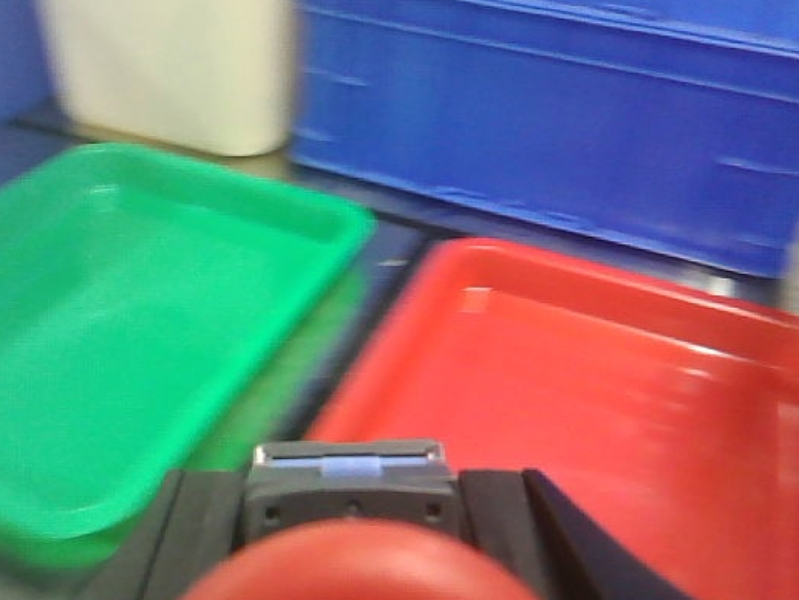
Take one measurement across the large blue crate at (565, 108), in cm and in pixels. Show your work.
True size ≈ 16.3 cm
Edges: (547, 225), (582, 8)
Apparent size = √((582 − 547)² + (225 − 8)²) = 220 px
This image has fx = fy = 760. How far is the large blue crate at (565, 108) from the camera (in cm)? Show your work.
Depth = focal length × true size / apparent size = 760 × 16.3 / 220 = 56.3 cm
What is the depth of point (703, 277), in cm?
56.8
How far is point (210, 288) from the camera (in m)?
0.525
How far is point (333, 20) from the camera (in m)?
0.589
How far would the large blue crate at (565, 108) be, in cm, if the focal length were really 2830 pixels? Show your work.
Depth = focal length × true size / apparent size = 2830 × 16.3 / 220 = 209.7 cm
